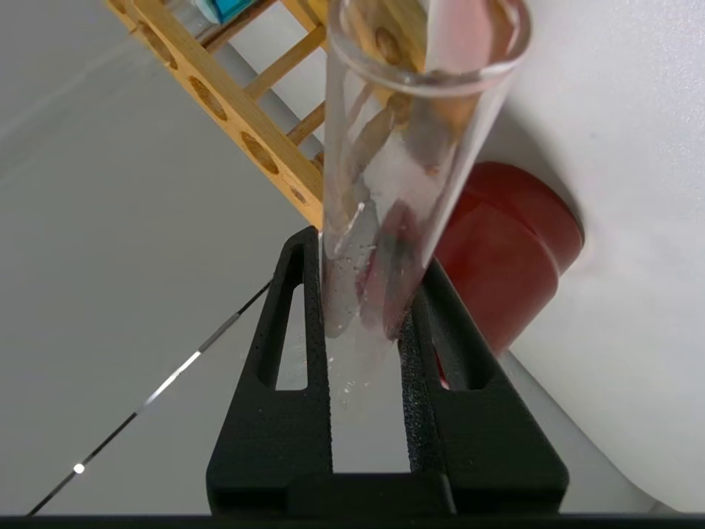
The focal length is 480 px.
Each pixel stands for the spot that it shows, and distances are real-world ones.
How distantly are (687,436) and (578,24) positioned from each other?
0.921ft

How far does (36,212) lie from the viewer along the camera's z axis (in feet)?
1.18

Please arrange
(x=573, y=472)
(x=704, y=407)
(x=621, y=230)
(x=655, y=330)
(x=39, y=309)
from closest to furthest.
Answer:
(x=621, y=230)
(x=655, y=330)
(x=704, y=407)
(x=39, y=309)
(x=573, y=472)

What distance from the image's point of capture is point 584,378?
366 mm

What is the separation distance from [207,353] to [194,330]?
23 millimetres

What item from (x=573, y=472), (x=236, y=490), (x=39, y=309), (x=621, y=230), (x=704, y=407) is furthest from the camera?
(x=573, y=472)

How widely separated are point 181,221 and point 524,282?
28.3 centimetres

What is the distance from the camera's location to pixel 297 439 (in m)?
0.07

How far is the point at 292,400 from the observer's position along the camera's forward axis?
0.08 m

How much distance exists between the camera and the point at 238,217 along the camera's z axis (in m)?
0.40

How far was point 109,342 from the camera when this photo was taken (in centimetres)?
37.4

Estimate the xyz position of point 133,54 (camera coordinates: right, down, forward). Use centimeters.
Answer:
(-18.2, -17.4, 37.7)

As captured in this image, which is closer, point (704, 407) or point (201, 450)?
point (704, 407)

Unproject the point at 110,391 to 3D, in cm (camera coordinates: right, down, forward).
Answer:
(-19.9, 10.4, 37.5)

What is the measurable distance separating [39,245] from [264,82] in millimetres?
269

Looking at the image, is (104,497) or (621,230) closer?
(621,230)

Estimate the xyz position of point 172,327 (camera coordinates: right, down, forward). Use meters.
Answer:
(-0.151, 0.052, 0.386)

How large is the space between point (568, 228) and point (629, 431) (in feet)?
0.79

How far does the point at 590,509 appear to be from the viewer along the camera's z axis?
468 millimetres

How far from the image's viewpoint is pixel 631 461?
16.90 inches

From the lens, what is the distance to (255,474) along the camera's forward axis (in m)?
0.07

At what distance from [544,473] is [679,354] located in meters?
0.23

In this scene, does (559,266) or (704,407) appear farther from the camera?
(704,407)
